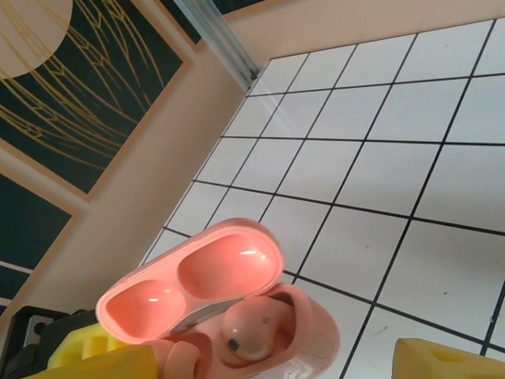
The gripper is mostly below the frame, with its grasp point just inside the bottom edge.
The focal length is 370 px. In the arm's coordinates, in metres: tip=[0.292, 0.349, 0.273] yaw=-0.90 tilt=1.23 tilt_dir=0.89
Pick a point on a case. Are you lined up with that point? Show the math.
Case: pixel (315, 347)
Going straight down, the gripper lands at: (271, 361)
Offset right in the picture ≈ 0.010 m
Offset up in the picture ≈ 0.002 m
Picture right, in the arm's axes = (cos(yaw), sin(yaw)) = (cos(-0.90), sin(-0.90)) = (0.622, -0.783)
Picture up, in the arm's axes = (-sin(yaw), cos(yaw)) = (0.783, 0.622)
Move = offset right · picture right + offset up · picture up = 0.010 · (0.622, -0.783) + 0.002 · (0.783, 0.622) = (0.008, -0.007) m
New position = tip + move = (0.292, 0.349) + (0.008, -0.007) = (0.300, 0.342) m
Length of the move = √(0.008² + (-0.007)²) = 0.011 m
Lined up (within 0.02 m)? 0.011 < 0.02, so yes
